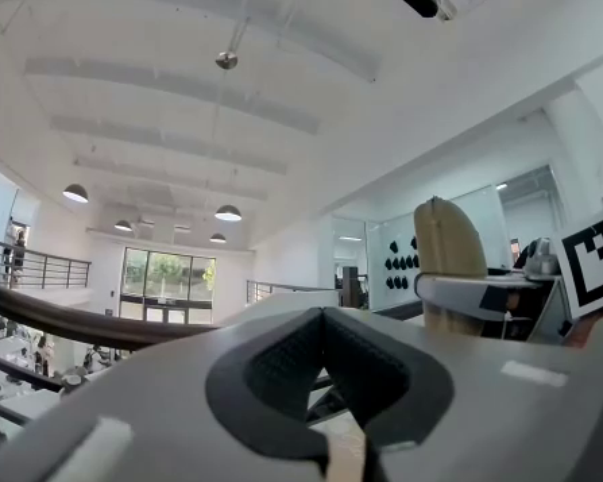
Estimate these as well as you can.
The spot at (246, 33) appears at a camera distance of 157 centimetres.
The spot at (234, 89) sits 246 centimetres from the camera.
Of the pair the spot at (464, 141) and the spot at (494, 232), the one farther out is the spot at (494, 232).
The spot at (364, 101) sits 227 centimetres from the camera.
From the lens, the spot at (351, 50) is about 179 centimetres away.
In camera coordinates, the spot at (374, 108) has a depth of 213 centimetres.
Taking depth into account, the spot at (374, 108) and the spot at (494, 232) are 264 centimetres apart.
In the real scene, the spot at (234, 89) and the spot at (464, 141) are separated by 304 centimetres, point to point.
